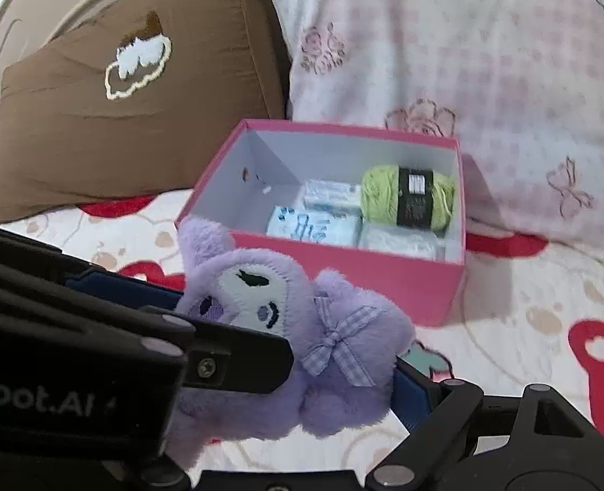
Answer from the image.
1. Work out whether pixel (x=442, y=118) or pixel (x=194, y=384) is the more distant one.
Pixel (x=442, y=118)
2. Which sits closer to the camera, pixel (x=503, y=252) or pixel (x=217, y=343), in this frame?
Pixel (x=217, y=343)
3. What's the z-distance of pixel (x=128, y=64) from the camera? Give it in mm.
518 mm
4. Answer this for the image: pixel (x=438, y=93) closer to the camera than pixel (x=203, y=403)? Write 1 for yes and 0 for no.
0
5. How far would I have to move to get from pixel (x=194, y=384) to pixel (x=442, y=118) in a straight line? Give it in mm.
469 mm
